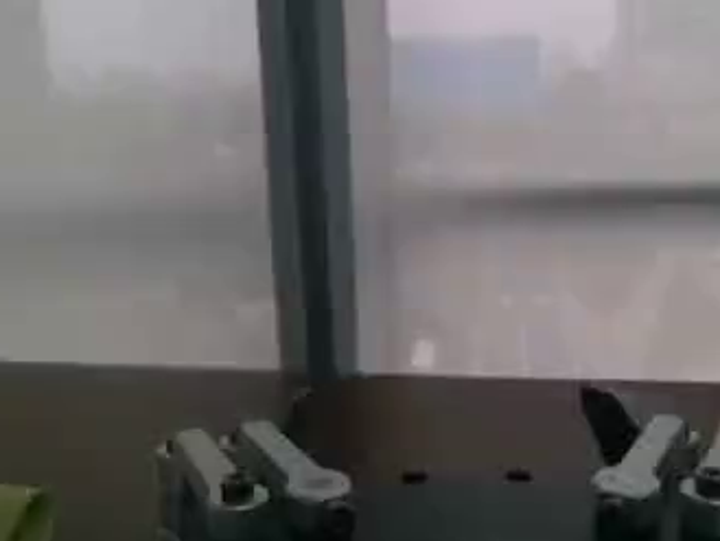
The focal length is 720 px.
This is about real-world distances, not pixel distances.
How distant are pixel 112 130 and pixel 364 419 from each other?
0.479m

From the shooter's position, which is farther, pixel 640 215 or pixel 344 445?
pixel 640 215

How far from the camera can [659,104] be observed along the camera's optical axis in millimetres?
750

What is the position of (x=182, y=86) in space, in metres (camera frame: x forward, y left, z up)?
(0.837, 0.205, 0.214)

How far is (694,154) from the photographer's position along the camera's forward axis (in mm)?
756

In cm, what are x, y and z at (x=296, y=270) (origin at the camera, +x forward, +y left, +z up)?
(87.8, 7.5, 0.1)

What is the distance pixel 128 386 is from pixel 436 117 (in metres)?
0.429

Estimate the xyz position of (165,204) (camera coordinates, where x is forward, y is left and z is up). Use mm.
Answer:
(875, 232, 80)

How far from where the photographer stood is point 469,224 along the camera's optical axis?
2.698 feet

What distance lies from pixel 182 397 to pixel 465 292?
1.120 ft

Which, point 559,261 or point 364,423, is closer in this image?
point 364,423

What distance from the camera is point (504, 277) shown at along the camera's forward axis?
32.63 inches

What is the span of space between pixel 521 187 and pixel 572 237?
82mm

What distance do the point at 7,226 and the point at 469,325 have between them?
1.895ft

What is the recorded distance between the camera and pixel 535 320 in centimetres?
83.4

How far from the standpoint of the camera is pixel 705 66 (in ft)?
2.400

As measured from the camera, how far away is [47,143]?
0.875 meters

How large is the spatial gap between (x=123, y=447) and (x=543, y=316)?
0.477 m

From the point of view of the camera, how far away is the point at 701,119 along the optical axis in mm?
745

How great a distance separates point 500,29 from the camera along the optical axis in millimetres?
763
